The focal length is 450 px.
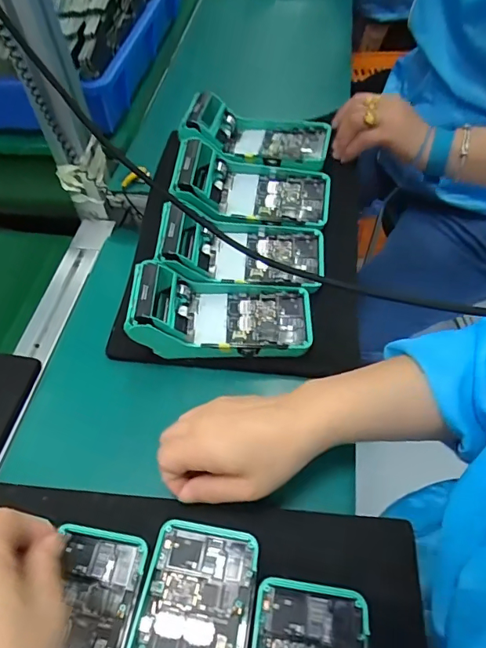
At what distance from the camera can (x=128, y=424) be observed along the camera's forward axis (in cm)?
44.8

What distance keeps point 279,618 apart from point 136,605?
97 millimetres

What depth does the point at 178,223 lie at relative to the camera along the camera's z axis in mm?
428

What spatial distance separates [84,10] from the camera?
521mm

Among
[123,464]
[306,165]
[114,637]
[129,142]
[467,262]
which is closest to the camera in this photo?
[114,637]

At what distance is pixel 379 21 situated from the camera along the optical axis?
91.9cm

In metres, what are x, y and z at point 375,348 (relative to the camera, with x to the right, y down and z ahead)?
(0.225, 0.042, 0.770)

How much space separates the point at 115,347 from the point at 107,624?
0.745 ft

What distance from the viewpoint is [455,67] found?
0.540 metres

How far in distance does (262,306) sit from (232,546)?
0.221 metres

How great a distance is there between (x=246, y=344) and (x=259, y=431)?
116 mm

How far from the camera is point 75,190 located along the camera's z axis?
0.519m

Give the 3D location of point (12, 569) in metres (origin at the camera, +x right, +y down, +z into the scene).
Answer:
(-0.116, 0.123, 0.223)

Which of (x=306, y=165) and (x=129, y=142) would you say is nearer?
(x=306, y=165)

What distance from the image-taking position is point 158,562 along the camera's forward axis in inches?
12.56

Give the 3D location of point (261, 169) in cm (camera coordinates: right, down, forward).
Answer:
(2.1, -17.5, 50.7)

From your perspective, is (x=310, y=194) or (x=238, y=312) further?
(x=310, y=194)

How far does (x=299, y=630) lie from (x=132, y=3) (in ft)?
2.221

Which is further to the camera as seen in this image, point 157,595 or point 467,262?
point 467,262

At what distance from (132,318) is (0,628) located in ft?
0.765

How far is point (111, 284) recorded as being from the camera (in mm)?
502

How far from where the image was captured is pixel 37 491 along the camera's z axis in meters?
0.362

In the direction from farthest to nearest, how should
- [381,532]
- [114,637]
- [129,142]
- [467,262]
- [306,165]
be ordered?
[467,262]
[129,142]
[306,165]
[381,532]
[114,637]
